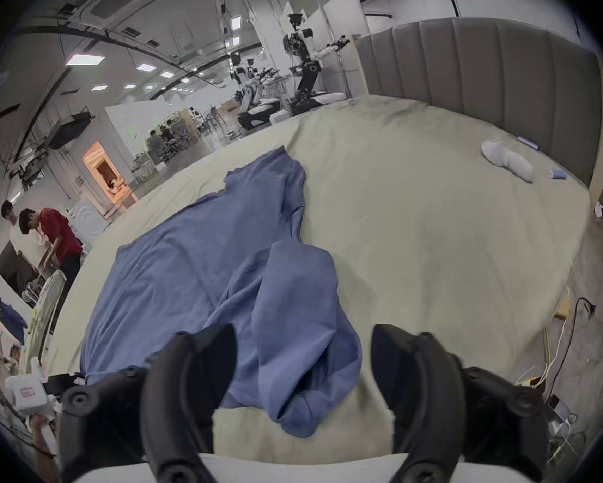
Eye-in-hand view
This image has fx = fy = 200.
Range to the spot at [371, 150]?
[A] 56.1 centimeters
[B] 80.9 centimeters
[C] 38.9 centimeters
[C]
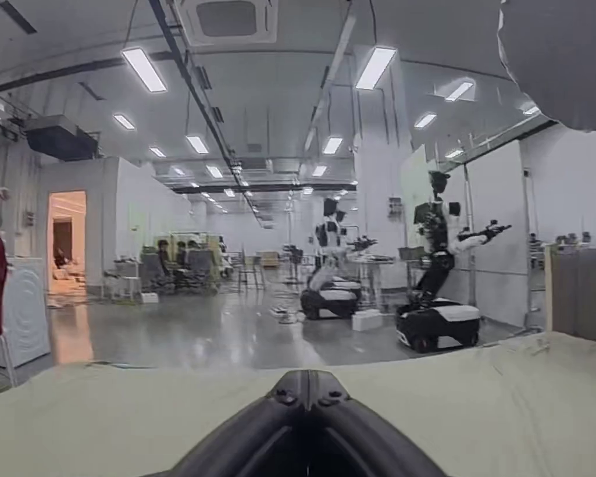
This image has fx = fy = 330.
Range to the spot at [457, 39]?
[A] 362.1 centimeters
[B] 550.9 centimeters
[B]
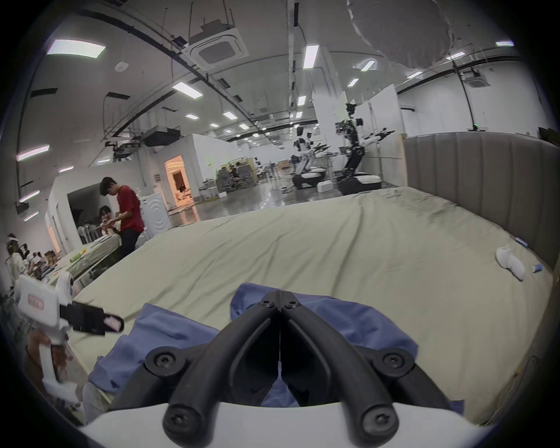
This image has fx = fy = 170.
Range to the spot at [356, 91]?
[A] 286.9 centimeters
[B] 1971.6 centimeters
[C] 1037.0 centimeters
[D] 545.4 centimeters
[D]
